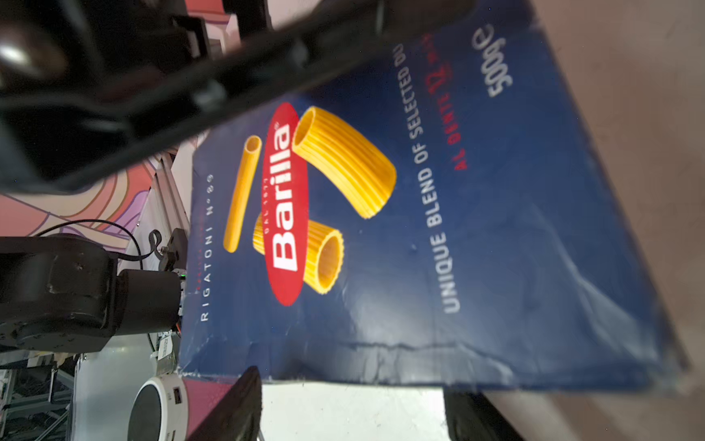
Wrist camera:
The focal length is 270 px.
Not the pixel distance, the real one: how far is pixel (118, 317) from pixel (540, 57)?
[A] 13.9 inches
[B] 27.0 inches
[A] 13.9 inches
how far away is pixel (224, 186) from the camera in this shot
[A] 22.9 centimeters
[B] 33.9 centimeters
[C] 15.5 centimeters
[C] 15.5 centimeters
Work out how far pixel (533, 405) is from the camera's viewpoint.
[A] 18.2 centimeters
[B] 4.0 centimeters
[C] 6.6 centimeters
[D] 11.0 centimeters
[D] 11.0 centimeters
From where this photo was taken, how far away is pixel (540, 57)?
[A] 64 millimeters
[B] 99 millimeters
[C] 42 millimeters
[A] 64 millimeters
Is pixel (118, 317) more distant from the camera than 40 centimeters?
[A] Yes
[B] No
[B] No
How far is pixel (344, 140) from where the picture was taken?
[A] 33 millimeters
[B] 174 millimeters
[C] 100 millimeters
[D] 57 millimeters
[C] 100 millimeters
